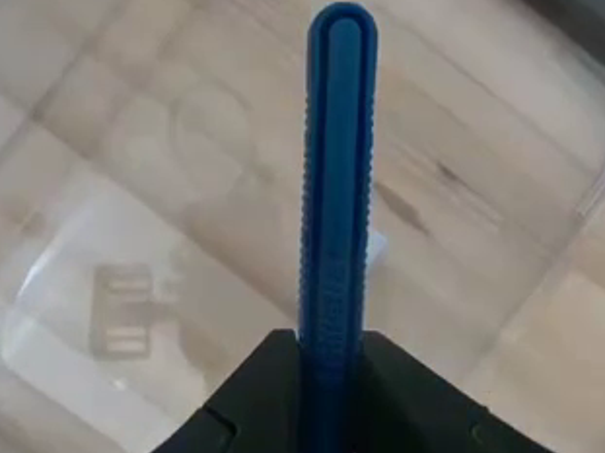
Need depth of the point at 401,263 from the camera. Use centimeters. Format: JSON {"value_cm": 21.5}
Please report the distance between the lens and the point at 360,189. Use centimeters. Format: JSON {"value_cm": 9.2}
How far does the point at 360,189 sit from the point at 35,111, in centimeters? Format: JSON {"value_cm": 14.8}
